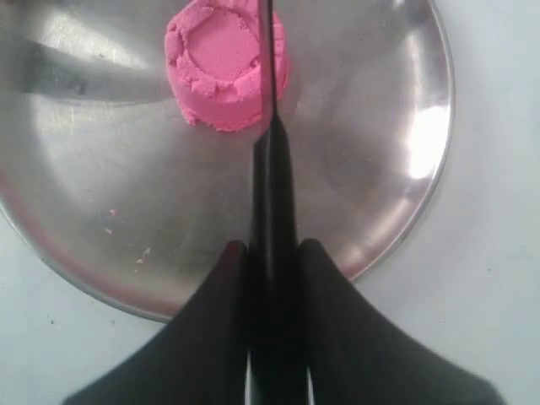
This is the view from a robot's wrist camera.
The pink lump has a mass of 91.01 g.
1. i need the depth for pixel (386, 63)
It's about 255 millimetres away.
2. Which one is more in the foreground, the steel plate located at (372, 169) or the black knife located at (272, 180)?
The black knife, it seems.
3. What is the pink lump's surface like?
It looks grainy and crumbly, with a round impression on top.
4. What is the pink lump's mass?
91.01 g
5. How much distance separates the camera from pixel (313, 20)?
257 millimetres from the camera.
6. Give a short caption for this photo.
A gripper holds a black-handled tool over a metal dish with a molded pink lump in it.
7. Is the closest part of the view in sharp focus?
No, the dark shapes at the bottom look soft and blurry.
